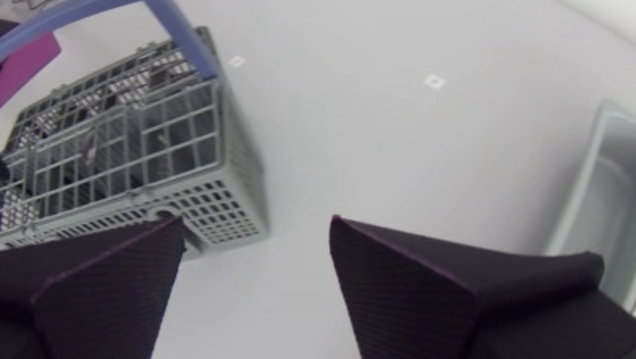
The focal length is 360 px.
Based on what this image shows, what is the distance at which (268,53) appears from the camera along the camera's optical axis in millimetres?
416

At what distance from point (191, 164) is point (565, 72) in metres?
0.400

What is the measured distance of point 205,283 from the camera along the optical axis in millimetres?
285

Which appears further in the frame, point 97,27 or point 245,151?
point 97,27

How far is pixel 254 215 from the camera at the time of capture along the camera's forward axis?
257 mm

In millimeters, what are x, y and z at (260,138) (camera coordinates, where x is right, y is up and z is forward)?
(-56, 40, 352)

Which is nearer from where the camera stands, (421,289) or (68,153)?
(421,289)

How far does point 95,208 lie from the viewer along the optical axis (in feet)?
0.630

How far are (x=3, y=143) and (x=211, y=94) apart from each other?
1.641ft

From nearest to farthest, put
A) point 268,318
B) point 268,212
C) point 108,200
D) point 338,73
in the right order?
point 108,200, point 268,318, point 268,212, point 338,73

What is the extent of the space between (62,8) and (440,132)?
0.315 meters

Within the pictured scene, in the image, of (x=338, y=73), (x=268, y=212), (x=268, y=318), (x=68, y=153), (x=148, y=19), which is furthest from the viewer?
(x=148, y=19)

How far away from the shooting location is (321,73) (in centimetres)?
38.5

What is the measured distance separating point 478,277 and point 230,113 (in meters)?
0.201

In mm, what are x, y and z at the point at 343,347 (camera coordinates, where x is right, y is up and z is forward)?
(22, -124, 247)

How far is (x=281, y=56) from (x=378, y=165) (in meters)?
0.188

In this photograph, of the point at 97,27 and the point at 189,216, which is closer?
the point at 189,216

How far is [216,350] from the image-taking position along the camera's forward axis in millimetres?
256

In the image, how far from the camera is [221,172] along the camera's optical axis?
0.649 feet

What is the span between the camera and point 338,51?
0.398m

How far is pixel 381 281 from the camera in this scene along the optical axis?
0.291 ft

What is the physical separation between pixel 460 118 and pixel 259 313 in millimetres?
251

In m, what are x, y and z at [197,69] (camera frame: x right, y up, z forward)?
(-0.074, 0.068, 0.206)
